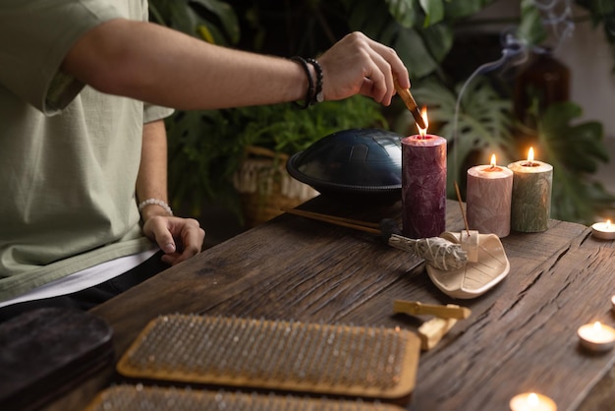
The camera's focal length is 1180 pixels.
### How much distance separates the camera from the wooden stick at (337,220)?
(A) 115 cm (B) 182 cm (C) 73 cm
(B)

### What's the range from the camera to the green pillar candle at (531,196)?
(A) 290 cm (B) 176 cm
(B)

### please estimate depth for the beaded bracelet at (318,81)
(A) 165 cm (B) 234 cm
(A)

### Let me know the depth of the point at (333,344).
(A) 279 cm (B) 141 cm
(B)

### Could you check if the white sage bundle at (432,251) is closer to the camera than 90 cm?
(A) No (B) Yes
(A)

### What's the camera depth reading for the point at (540,303)?
(A) 286 cm (B) 155 cm
(B)

### For this photo, is the point at (344,171) or the point at (387,348) closer to the camera?
(A) the point at (387,348) (B) the point at (344,171)
(A)

### Roughly how far is the white sage bundle at (432,251) from the wooden stick at (337,220) in the actual scene?
(A) 121 cm (B) 41 cm (C) 70 cm (D) 23 cm
(D)

